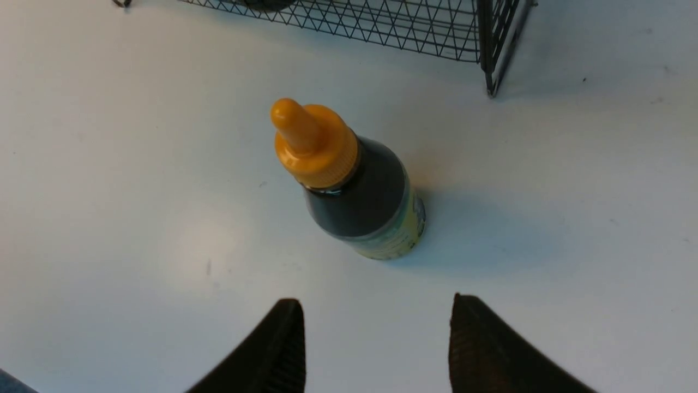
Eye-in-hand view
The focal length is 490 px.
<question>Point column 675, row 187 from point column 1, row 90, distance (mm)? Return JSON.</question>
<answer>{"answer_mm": 656}</answer>
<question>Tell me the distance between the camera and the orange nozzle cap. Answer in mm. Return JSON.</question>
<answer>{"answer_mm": 205}</answer>
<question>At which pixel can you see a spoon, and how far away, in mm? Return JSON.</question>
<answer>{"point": null, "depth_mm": null}</answer>
